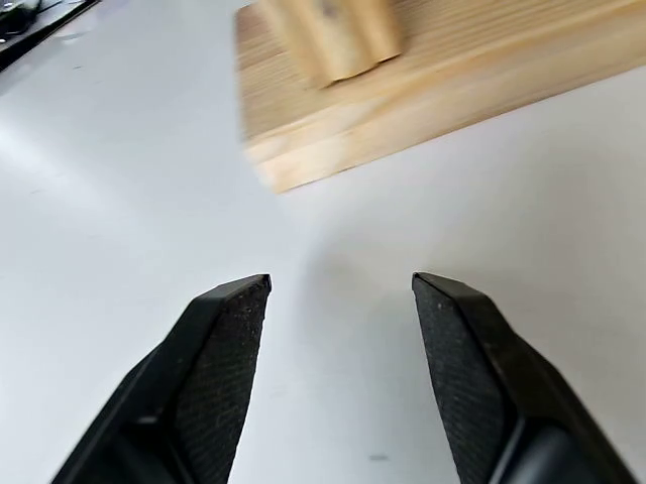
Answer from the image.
Euclidean point <311, 110>–point <353, 415> (m): 0.113
farther from viewpoint point <353, 415> vs point <182, 371>: point <353, 415>
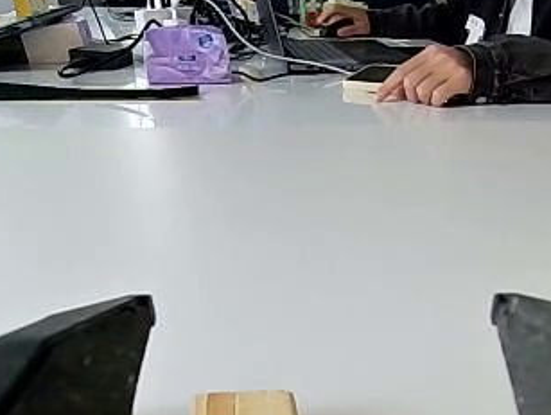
Euclidean point <327, 185>–point <38, 27> (m): 0.682
farther from viewpoint point <471, 18> vs point <327, 185>: point <471, 18>
